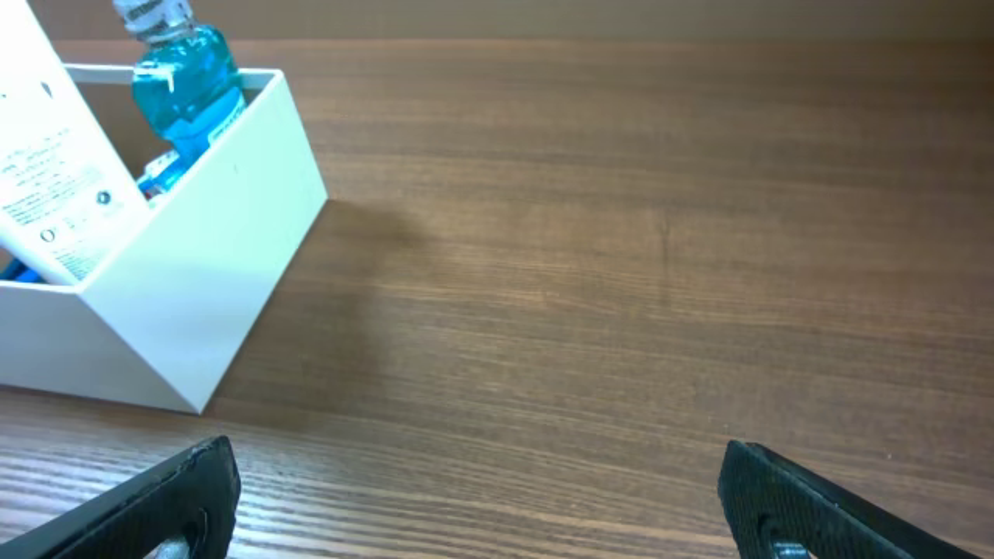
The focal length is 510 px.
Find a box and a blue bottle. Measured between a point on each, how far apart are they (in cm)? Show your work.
Box: at (129, 339), depth ~ 21.9 cm
Blue bottle: at (188, 83), depth ~ 26.0 cm
Offset across the image ~ 12.9 cm
Depth offset = 26.0 - 21.9 = 4.1 cm
Total distance = sqrt(offset across the image**2 + depth offset**2) = sqrt(12.9**2 + 4.1**2) = 13.5 cm
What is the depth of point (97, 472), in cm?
25.3
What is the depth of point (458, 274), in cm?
33.2
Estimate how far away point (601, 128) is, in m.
0.440
